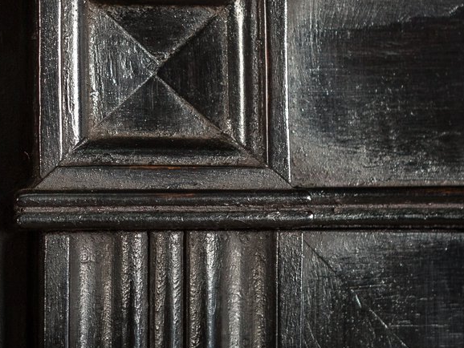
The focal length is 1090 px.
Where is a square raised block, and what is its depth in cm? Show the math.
Pixel: (162, 69)
Edges: (39, 26), (285, 110)
Size in the image = sqrt((285 - 39)**2 + (110 - 26)**2) = 260 px
Actual size ~ 7.8 cm
Depth = focal length * actual size / size in the image = 1090 * 7.8 / 260 = 32.7 cm
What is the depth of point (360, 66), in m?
0.338
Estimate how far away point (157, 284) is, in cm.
32.5
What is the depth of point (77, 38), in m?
0.326
